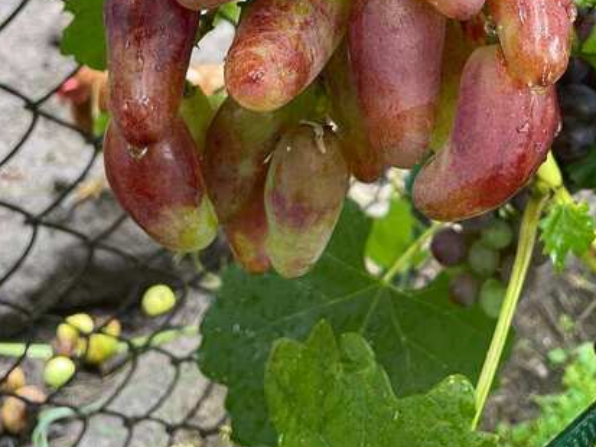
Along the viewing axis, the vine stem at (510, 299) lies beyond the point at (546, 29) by 0.116 m.
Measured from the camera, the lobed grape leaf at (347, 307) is 0.408 m away.
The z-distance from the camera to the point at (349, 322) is 0.407 m.
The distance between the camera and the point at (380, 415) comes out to 0.311 m.
